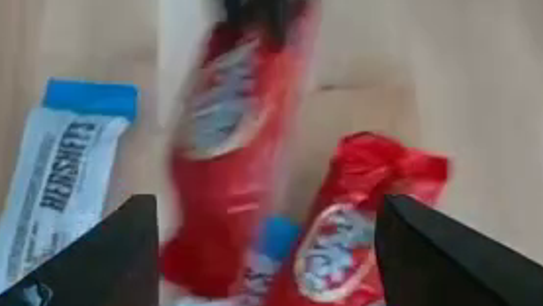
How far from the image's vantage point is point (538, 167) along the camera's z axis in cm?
21.4

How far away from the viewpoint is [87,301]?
68 mm

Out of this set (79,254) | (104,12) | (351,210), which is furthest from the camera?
(104,12)

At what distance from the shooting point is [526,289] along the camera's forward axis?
0.244 ft

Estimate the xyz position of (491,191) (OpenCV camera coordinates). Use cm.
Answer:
(6.9, 1.2, 21.0)

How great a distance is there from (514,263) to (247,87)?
0.229ft

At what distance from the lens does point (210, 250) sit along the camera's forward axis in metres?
0.124

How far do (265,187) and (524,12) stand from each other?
15.5 centimetres

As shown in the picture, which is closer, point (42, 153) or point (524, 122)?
point (42, 153)

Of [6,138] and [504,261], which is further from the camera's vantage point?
[6,138]

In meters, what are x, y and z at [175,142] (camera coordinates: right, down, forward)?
(-0.020, -0.002, 0.132)

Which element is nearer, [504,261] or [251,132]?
[504,261]

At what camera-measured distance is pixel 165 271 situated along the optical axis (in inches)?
4.89

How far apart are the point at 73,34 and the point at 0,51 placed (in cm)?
2.7

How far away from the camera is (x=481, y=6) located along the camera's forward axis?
0.239 meters

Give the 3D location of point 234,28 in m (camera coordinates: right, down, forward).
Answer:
(-0.009, -0.028, 0.143)

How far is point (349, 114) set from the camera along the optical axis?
21.9 centimetres

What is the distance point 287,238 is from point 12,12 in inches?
5.24

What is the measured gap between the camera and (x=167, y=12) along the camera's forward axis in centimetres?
23.3

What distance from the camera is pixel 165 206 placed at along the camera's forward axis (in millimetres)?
203

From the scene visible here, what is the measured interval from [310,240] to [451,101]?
0.250 feet

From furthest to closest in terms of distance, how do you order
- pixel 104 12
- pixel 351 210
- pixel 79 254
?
pixel 104 12, pixel 351 210, pixel 79 254

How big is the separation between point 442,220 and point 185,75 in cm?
14.2
